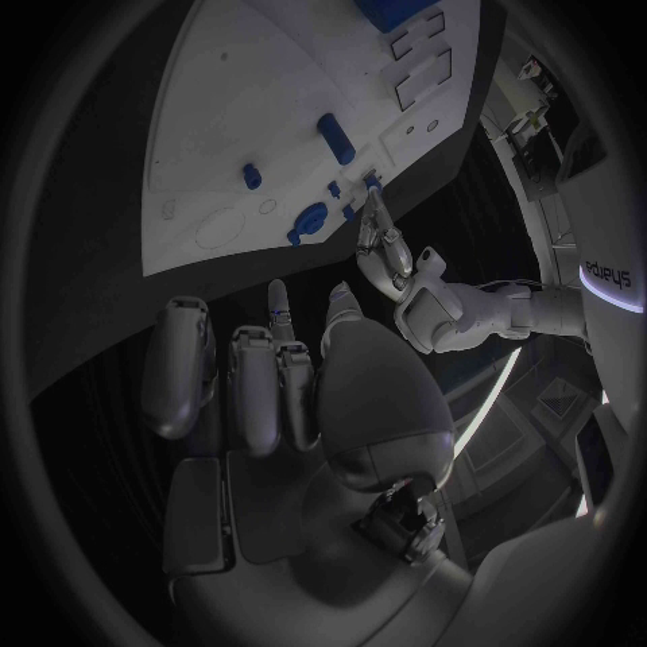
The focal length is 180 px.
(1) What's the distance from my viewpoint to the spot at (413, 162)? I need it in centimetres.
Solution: 27.6 centimetres
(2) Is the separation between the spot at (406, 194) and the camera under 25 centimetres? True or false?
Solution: false
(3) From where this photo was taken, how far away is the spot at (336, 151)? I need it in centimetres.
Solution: 11.8 centimetres
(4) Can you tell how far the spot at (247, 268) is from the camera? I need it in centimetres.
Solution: 32.9 centimetres
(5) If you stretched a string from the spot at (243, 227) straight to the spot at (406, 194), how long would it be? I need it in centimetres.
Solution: 47.7 centimetres
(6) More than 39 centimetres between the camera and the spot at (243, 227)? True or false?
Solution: false
